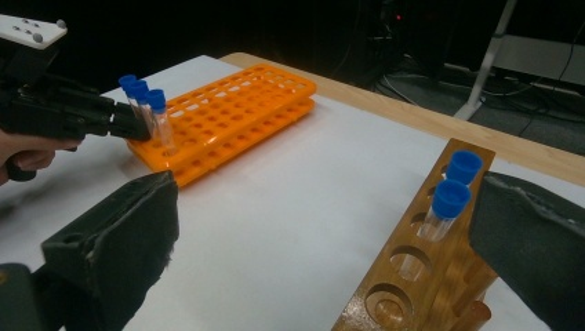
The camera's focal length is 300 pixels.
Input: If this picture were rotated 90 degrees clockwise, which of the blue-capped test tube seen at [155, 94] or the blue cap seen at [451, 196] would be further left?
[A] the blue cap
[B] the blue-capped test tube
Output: [A]
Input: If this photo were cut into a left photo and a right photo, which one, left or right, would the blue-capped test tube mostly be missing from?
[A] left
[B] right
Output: [B]
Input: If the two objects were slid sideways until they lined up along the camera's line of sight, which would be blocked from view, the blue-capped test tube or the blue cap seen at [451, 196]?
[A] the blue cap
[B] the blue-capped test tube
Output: [B]
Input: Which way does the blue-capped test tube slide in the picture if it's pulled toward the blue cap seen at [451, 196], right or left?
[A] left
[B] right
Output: [B]
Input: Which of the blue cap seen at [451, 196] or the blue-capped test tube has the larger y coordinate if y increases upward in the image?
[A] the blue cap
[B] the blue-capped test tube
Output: [B]
